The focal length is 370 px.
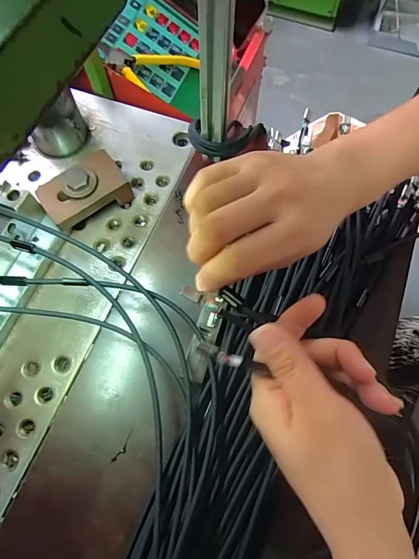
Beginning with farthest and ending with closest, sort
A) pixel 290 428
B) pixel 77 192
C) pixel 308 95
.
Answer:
pixel 308 95 > pixel 77 192 > pixel 290 428

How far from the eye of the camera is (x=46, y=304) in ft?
1.057

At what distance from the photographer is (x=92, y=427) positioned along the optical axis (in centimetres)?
28.2

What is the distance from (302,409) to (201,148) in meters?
0.264

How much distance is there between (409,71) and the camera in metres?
1.640

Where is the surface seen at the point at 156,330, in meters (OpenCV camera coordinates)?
(-0.045, 0.044, 0.316)

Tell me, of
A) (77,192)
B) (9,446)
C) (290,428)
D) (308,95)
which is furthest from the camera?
(308,95)

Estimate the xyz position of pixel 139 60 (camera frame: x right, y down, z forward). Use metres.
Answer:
(-0.085, -0.267, 0.454)

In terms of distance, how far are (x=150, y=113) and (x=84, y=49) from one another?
24.0 centimetres

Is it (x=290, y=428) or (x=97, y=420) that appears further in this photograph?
(x=97, y=420)

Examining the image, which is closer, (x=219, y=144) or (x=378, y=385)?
(x=378, y=385)

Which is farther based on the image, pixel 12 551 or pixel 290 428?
pixel 12 551

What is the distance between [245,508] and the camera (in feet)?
0.813

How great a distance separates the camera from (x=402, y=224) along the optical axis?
13.46 inches

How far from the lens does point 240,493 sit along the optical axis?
0.251m

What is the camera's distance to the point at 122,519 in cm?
26.0

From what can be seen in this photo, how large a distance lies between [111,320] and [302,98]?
5.420 feet

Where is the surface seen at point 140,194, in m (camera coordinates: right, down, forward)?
(-0.067, -0.082, 0.363)

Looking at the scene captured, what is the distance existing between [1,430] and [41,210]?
0.184 metres

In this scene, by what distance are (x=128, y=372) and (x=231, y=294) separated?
4.92 inches

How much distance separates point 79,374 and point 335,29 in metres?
2.072

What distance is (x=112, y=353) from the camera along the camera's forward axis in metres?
0.304

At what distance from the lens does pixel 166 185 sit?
368 mm
